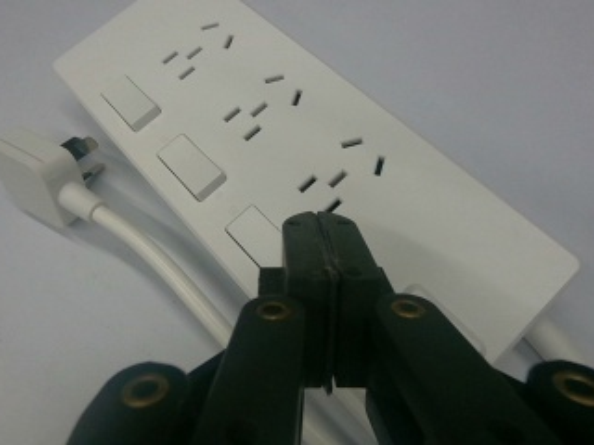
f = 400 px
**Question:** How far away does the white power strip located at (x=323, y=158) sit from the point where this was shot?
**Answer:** Roughly 14.8 centimetres.

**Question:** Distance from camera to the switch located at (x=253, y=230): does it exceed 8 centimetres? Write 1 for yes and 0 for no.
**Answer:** 1

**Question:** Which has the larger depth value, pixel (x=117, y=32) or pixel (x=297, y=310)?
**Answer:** Pixel (x=117, y=32).

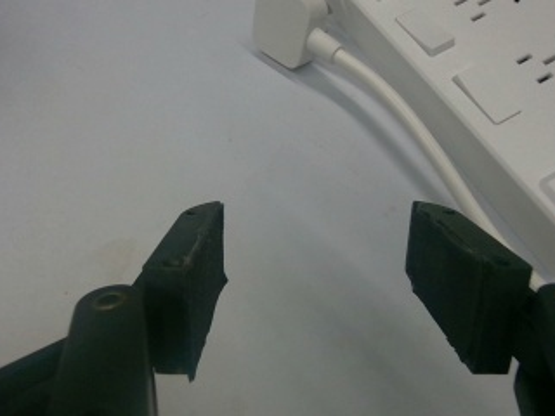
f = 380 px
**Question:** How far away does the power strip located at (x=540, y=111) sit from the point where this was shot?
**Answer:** Roughly 15.6 centimetres.

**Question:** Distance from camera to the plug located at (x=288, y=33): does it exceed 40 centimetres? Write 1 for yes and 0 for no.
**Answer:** 0

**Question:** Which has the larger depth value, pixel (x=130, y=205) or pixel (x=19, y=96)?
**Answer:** Pixel (x=19, y=96).

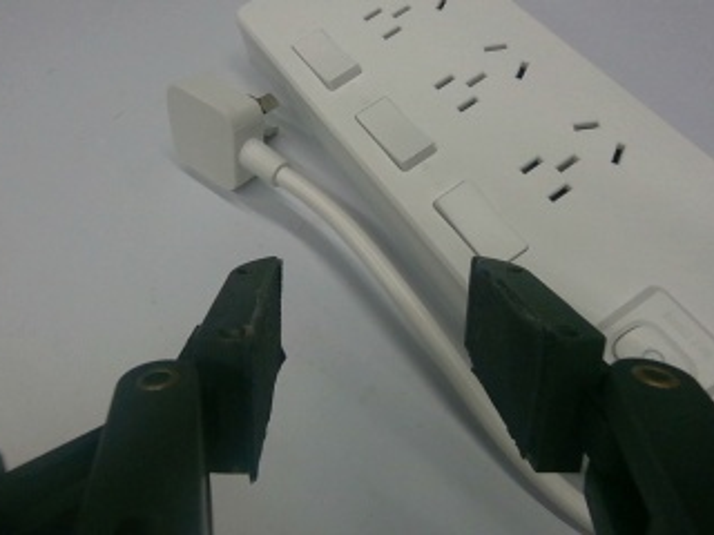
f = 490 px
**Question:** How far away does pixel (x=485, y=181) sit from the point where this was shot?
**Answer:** Roughly 15.7 centimetres.

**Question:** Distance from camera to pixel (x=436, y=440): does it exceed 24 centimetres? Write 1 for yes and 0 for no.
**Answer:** 0

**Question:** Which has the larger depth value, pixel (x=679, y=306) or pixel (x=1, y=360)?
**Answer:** Pixel (x=1, y=360).

